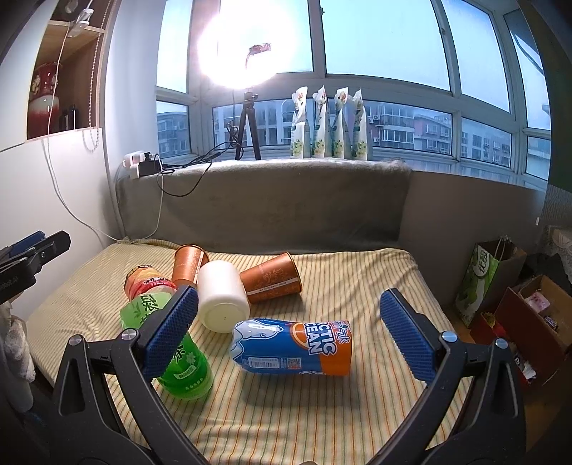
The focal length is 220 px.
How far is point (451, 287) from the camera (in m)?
0.536
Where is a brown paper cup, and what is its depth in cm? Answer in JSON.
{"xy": [272, 278], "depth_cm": 31.9}
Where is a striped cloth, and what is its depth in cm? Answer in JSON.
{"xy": [251, 404], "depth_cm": 17.3}
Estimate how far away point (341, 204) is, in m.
0.484
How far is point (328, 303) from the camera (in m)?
0.326
